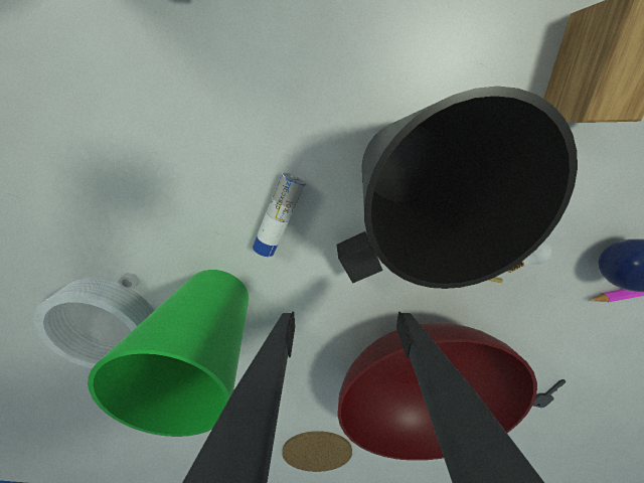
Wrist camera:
How far away is the cup @ (x=467, y=185) from the hand's fingertips?
11.2 centimeters
How far away is the bowl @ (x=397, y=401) from the hand's fingertips?
21.9 centimeters
How far away is the nut from the hand's fingertips?
20.7 centimeters
How far away is the bulb from the hand's fingertips?
17.0 centimeters
How far away is the cup @ (x=169, y=382) from the hand's fingertips?
15.0 centimeters
